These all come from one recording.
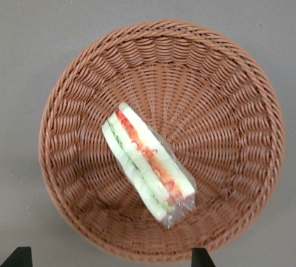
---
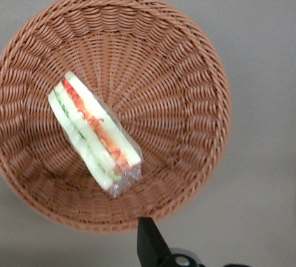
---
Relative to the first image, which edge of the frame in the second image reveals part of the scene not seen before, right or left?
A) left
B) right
B

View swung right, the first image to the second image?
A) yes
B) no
A

